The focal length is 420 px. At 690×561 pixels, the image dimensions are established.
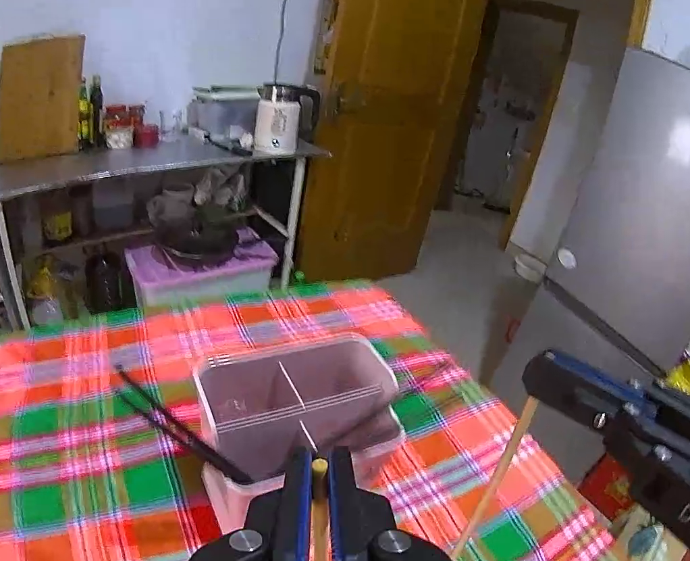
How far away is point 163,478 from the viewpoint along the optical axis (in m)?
0.326

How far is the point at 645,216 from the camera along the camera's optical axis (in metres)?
0.876

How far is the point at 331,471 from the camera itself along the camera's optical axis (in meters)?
0.102

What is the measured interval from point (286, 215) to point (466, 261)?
1.530m

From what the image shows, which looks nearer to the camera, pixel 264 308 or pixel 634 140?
pixel 264 308

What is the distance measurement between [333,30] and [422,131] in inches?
27.17

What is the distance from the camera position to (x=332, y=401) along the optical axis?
31.3 cm

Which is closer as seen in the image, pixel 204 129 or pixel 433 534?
pixel 433 534

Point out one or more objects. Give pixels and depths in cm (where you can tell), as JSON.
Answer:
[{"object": "pale wooden chopstick", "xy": [321, 528]}, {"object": "plaid tablecloth", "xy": [23, 487], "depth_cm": 27.0}, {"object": "wooden door", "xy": [395, 115], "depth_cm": 171.4}, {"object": "kettle", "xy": [280, 119], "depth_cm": 129.5}, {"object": "pink divided utensil holder", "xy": [300, 399]}, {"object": "fridge", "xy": [657, 224], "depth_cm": 85.0}]

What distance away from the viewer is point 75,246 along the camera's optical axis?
129.9cm

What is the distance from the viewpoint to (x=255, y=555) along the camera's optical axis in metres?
0.067

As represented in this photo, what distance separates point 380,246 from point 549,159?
5.187 ft

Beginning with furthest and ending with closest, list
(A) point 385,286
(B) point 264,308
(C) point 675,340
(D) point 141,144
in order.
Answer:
(A) point 385,286 > (D) point 141,144 > (C) point 675,340 > (B) point 264,308

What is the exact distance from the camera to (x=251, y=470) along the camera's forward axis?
0.298 m

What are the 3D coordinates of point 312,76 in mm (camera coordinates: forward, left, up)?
(1733, 134, 938)

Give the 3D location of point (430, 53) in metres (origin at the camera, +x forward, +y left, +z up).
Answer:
(1.630, -0.383, 1.023)

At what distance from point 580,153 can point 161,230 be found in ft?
8.548

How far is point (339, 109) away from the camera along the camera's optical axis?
152.8 cm
